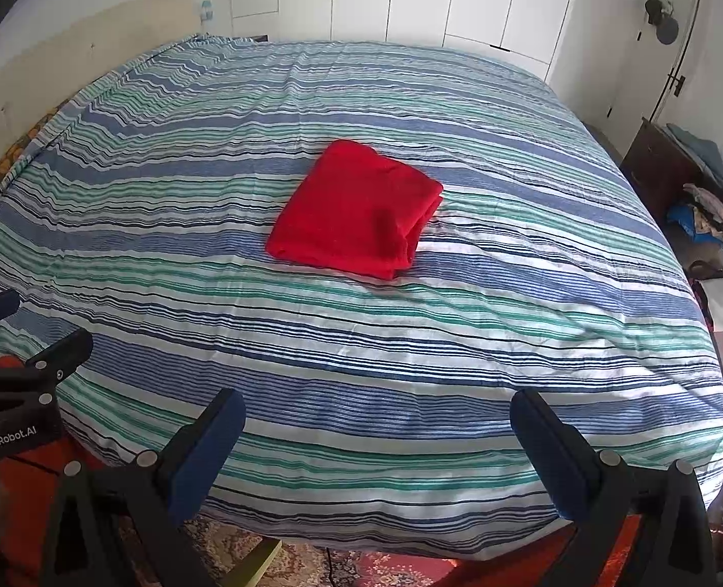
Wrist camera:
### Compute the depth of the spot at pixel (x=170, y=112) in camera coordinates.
27.6 inches

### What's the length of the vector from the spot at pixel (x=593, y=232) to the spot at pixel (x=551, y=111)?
26.4 inches

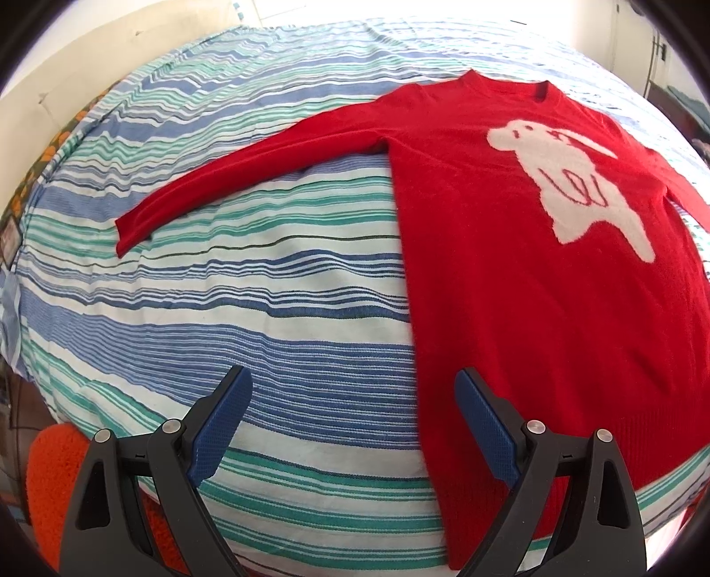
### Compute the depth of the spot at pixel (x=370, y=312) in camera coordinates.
5.9 inches

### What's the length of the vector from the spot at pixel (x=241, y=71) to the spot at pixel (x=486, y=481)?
33.8 inches

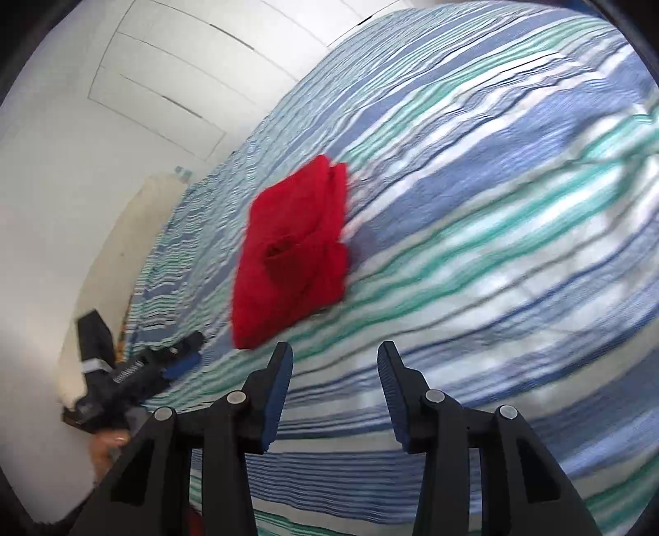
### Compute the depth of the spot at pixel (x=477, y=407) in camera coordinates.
4.3 inches

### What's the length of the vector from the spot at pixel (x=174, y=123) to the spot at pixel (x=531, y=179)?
101.5 inches

